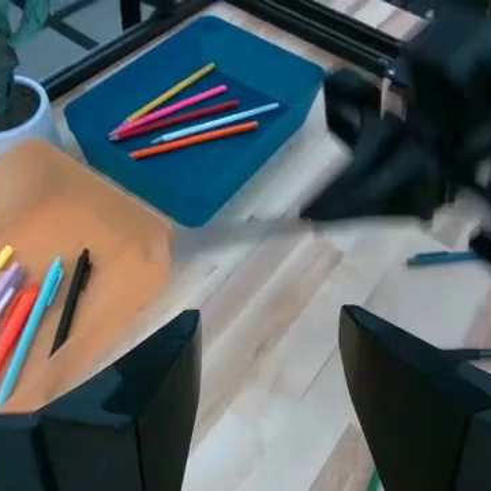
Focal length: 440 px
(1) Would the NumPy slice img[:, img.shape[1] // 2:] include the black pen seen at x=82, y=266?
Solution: No.
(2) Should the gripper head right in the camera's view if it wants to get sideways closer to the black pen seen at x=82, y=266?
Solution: No.
